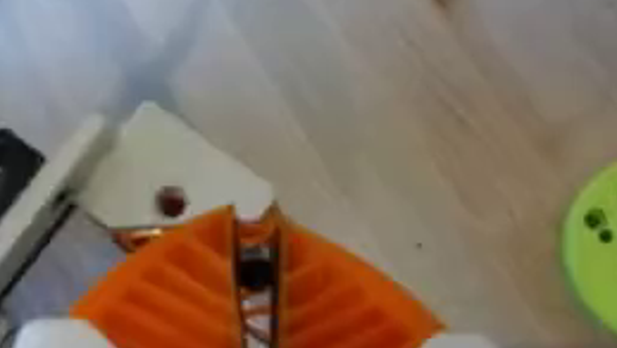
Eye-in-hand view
Prompt: The surface at (341, 284) and the surface at (246, 132): distance? Give it in centimetres.
Response: It comes to 27.4 centimetres.

Prompt: How far back from the lens is the surface at (572, 241)? Give it in centimetres.
Response: About 40.5 centimetres from the camera.

Prompt: With the surface at (341, 284) as zero, what's the depth of the surface at (248, 108)? Give it in centimetres.
Response: Around 27.0 centimetres deeper.

Prompt: What's the depth of the surface at (387, 339) in this frame? Give it in centimetres.
Response: It's roughly 16.5 centimetres from the lens.

